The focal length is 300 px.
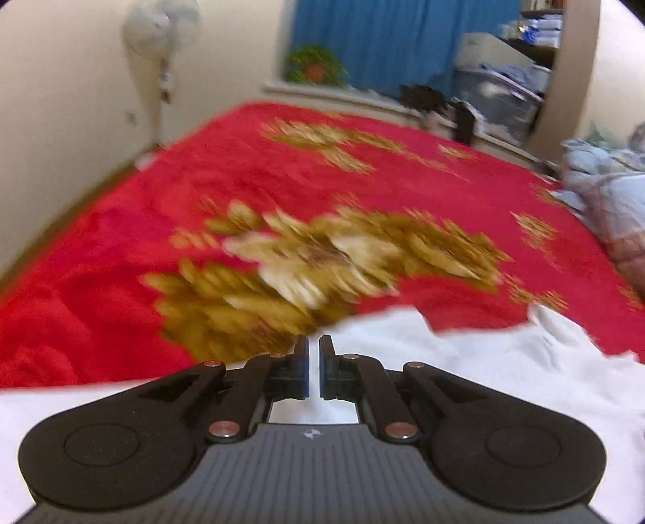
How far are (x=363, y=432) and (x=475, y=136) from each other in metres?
2.105

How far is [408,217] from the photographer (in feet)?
1.533

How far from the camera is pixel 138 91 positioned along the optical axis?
1318 millimetres

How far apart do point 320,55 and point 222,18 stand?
0.737 metres

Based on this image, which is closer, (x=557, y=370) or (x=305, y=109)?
(x=557, y=370)

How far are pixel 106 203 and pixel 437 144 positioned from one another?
1.181 metres

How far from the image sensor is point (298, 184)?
0.496 meters

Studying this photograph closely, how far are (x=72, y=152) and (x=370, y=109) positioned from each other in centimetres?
167.6

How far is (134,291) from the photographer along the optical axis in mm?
244

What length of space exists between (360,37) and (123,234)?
2359 mm

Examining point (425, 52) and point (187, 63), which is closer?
point (187, 63)

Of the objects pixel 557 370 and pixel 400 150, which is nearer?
pixel 557 370

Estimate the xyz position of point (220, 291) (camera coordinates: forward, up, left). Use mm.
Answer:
(270, -20, 87)

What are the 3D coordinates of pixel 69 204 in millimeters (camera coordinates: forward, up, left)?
(1040, 308, 1158)

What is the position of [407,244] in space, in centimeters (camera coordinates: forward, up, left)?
(39.9, 3.4, -12.8)

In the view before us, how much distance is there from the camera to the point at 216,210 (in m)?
0.383

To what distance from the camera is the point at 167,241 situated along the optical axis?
0.313 m

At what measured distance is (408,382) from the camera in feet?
0.287

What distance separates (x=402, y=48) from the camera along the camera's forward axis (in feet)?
5.913

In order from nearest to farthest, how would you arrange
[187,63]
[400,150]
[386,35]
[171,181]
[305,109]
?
[171,181], [400,150], [305,109], [187,63], [386,35]

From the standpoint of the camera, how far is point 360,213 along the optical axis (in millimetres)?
446

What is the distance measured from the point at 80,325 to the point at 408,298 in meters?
0.324

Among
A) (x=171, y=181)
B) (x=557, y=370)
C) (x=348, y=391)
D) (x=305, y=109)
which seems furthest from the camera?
(x=305, y=109)
